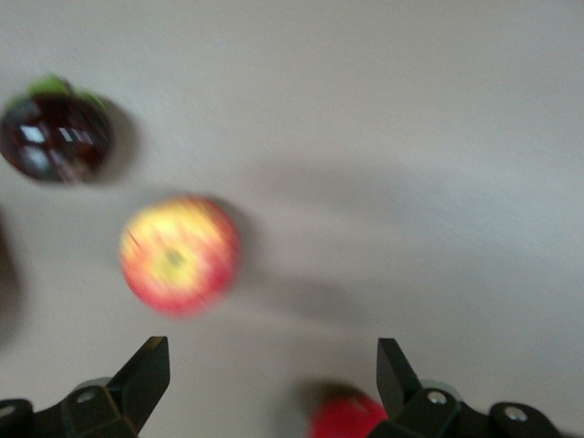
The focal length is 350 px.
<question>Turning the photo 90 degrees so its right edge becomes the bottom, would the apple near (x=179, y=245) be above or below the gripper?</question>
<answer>Above</answer>
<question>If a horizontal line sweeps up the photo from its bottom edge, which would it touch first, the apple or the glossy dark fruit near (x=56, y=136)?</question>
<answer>The apple</answer>
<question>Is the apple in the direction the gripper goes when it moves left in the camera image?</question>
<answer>Yes</answer>
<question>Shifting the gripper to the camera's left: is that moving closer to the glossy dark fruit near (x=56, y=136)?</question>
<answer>Yes</answer>
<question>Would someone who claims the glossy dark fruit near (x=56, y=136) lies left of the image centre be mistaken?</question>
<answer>No</answer>
